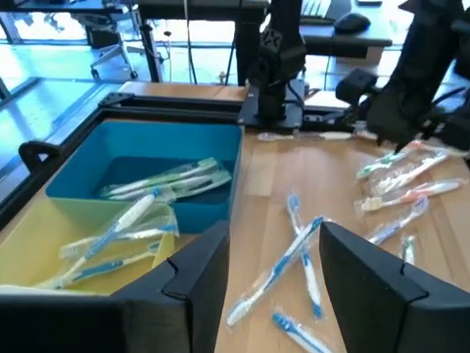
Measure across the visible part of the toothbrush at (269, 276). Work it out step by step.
Actual size ≈ 18.6 cm
Edge pixels: (227, 323), (324, 217)
Size in pixels = √((324 − 227)² + (323 − 217)²) = 144 px
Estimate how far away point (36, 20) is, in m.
3.438
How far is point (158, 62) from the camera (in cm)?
217.8
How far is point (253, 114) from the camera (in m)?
0.643
